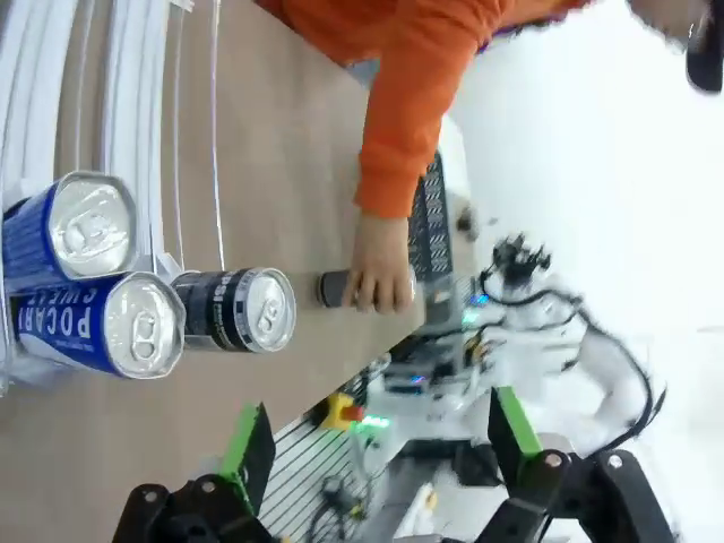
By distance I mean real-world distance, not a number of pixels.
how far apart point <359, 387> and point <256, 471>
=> 36.7 inches
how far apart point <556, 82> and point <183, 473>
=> 163.0 inches
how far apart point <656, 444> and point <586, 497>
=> 171.0 inches
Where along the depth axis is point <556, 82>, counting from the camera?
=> 128.8 inches
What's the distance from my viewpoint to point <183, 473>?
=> 13.6 inches
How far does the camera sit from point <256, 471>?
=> 4.6 inches
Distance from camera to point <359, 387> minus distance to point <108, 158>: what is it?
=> 29.5 inches
